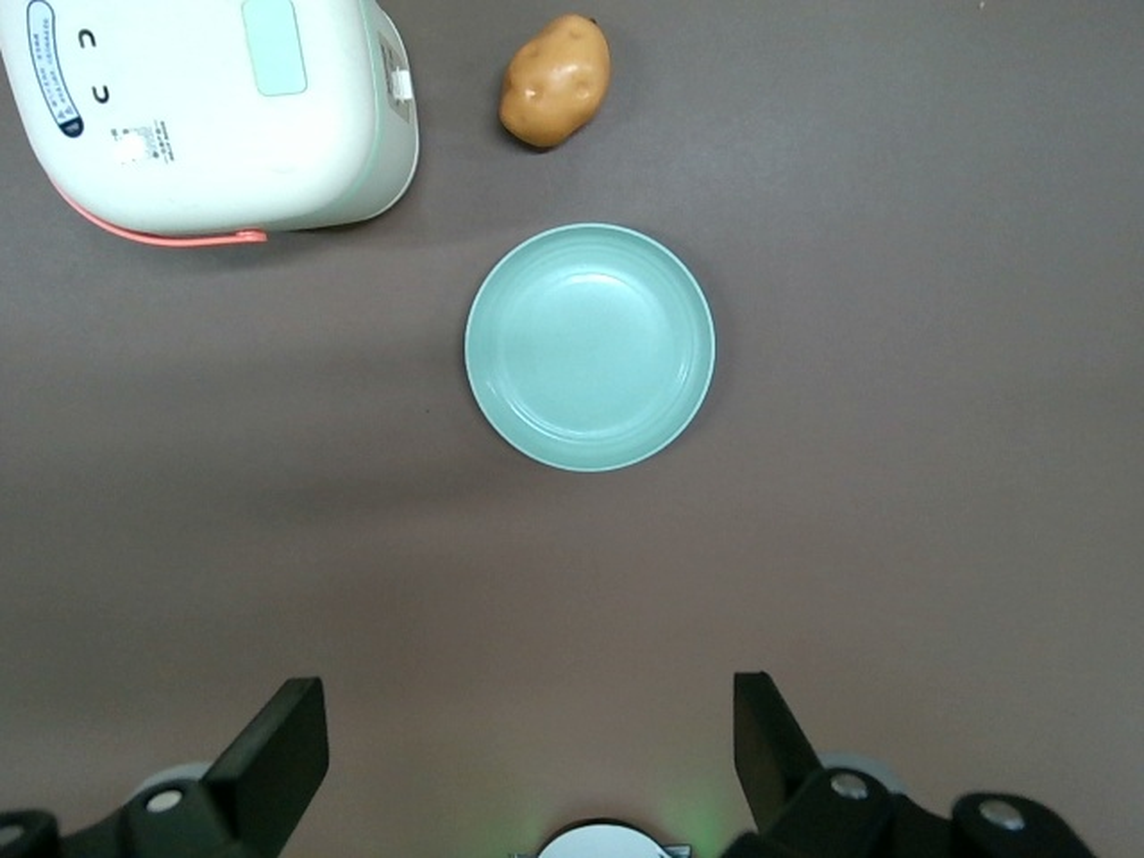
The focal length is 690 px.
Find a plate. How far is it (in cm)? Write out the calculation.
Pixel: (590, 349)
Edges: (465, 347), (714, 347)
Size in the image = 714 - 465 = 249 px
True size ≈ 19.9 cm
Depth = focal length * true size / size in the image = 690 * 19.9 / 249 = 55.1 cm
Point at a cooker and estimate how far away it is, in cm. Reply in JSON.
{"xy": [206, 109], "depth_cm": 35.3}
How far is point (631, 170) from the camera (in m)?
0.535
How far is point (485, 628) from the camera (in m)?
0.632
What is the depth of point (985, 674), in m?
0.647
